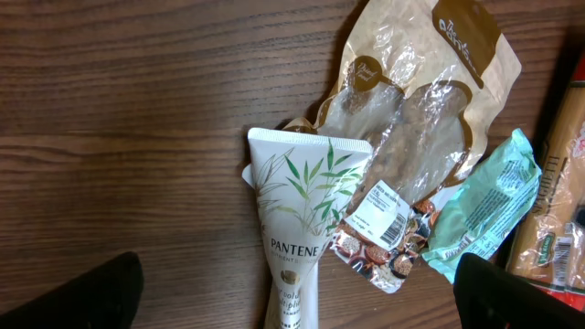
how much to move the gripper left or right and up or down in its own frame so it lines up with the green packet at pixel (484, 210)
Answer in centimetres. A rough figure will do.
Right: 15 centimetres, down: 7 centimetres
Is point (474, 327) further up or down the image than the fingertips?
Down
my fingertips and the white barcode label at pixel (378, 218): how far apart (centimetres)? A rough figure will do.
Roughly 14 centimetres
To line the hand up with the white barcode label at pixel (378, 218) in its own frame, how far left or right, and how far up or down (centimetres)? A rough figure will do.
Right: 6 centimetres, down: 6 centimetres
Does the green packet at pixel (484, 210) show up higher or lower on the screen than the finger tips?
Higher
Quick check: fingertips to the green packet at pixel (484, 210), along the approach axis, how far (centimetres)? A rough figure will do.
Roughly 13 centimetres
